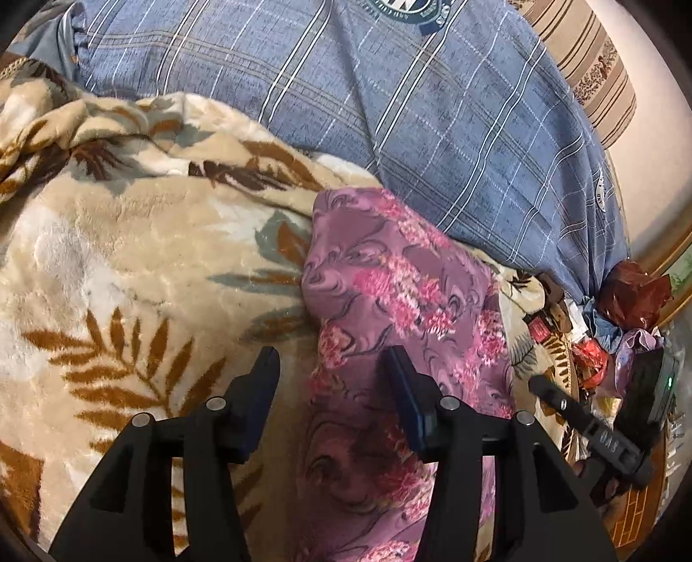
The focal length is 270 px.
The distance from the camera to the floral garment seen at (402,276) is 15 cm.
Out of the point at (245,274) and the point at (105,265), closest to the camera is the point at (105,265).
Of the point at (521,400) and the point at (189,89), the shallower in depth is the point at (189,89).
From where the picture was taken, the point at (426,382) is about 9 cm away.
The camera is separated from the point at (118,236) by 12 cm.
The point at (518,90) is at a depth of 26 cm.
